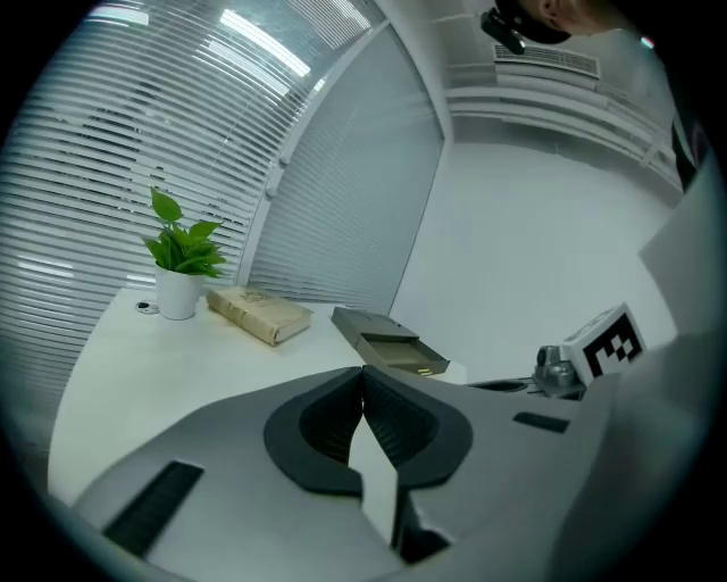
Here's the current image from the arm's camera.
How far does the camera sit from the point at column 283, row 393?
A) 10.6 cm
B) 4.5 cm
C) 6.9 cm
C
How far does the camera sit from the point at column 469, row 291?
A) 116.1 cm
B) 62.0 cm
A
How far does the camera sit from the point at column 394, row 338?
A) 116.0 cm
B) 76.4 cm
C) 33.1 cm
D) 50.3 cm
D
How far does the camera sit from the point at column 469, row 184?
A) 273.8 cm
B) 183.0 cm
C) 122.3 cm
C
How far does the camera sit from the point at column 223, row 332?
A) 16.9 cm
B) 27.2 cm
B
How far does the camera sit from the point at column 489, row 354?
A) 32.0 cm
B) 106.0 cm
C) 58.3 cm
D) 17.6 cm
B
